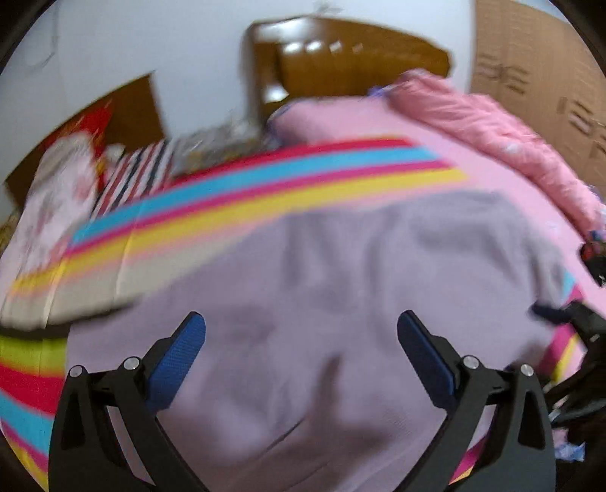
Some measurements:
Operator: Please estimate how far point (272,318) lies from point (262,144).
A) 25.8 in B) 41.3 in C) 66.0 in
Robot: B
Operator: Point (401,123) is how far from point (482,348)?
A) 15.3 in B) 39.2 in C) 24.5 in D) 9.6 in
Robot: B
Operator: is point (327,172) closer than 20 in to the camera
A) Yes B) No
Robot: A
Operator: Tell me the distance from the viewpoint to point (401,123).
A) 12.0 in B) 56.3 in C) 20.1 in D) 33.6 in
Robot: D
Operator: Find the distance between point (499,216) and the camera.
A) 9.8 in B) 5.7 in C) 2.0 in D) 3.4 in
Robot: A
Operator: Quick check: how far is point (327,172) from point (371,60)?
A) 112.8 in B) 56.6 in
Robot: B
